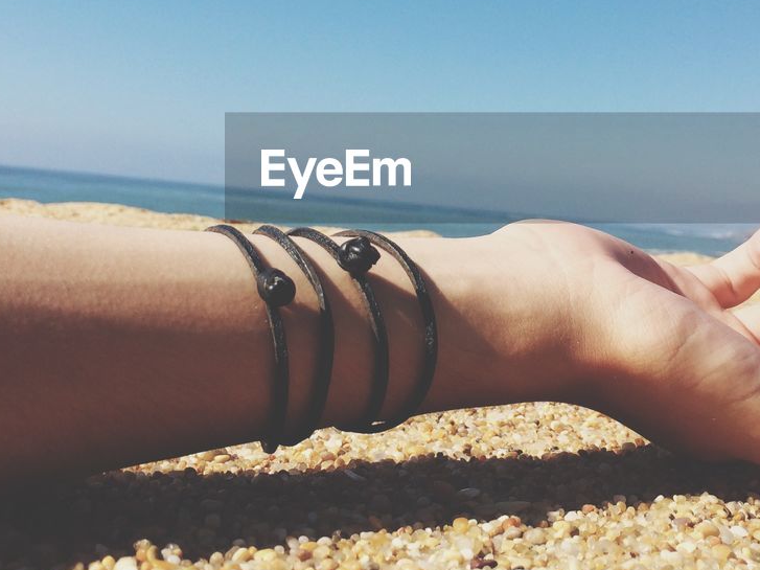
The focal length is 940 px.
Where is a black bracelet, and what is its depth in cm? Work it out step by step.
Location: (272, 301)
Edges: (232, 226), (275, 452)
Size in the image = sqrt((275 - 232)**2 + (452 - 226)**2) = 230 px
True size ~ 6.1 cm
Depth = focal length * true size / size in the image = 940 * 6.1 / 230 = 24.9 cm
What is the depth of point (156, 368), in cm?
24.7
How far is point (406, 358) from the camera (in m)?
0.28
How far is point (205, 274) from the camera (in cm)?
26.0
